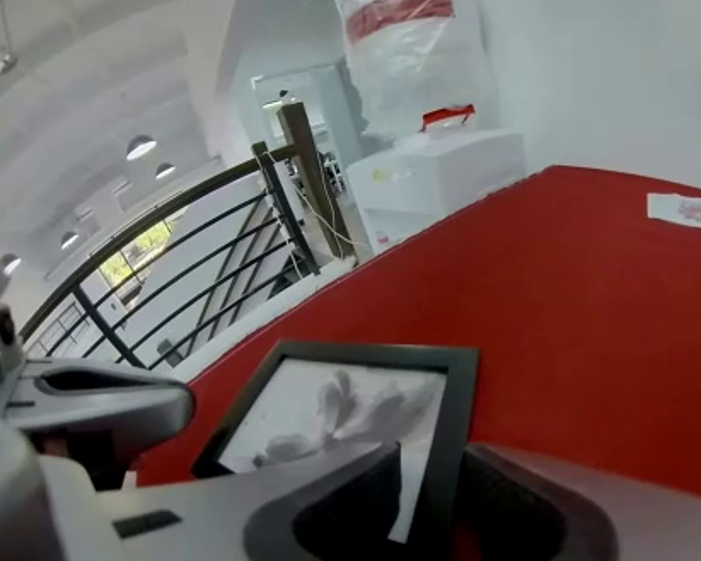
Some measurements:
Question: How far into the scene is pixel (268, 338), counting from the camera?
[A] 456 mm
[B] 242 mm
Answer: B

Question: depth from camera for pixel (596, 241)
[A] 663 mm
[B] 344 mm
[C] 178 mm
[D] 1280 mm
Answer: C

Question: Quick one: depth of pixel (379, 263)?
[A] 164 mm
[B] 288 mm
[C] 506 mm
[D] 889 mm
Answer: B

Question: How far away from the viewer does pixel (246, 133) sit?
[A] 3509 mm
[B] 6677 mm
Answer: A

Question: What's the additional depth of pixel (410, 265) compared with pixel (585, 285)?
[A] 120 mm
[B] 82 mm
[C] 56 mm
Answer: A

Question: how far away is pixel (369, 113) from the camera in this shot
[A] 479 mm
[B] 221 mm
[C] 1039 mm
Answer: A

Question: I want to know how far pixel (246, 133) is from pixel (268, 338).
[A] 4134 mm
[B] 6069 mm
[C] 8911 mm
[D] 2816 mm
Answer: A

